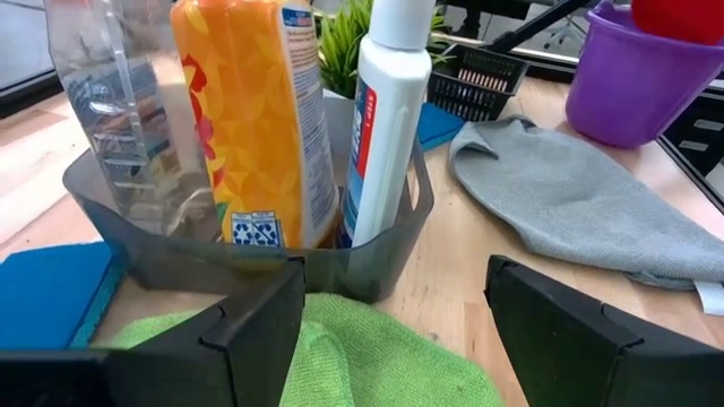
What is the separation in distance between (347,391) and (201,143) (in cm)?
14.9

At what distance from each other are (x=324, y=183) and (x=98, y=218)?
4.82 inches

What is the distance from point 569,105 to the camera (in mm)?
483

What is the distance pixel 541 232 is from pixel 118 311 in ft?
1.008

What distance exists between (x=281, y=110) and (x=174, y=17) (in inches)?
2.34

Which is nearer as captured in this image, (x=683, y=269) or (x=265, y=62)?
(x=265, y=62)

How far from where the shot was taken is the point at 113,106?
176 mm

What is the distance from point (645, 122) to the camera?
1.381ft

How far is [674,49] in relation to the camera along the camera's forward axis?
357 millimetres

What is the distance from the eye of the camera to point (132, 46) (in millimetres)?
179

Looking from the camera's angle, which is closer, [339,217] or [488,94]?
[339,217]

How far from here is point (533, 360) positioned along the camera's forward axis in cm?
8.3

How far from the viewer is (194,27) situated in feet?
0.522

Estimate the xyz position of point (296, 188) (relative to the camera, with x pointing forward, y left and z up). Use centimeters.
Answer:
(20.6, 3.8, 1.1)

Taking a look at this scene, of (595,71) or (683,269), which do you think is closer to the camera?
(683,269)

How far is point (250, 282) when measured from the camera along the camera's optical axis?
0.727 feet

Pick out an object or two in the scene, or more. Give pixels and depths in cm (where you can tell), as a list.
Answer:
- smoky grey caddy (341, 254): 20.0 cm
- clear spray bottle (103, 103)
- white bottle (385, 113): 16.0 cm
- orange spray bottle (250, 113): 17.9 cm

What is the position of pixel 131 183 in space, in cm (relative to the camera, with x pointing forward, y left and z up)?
(20.1, 12.9, 1.3)
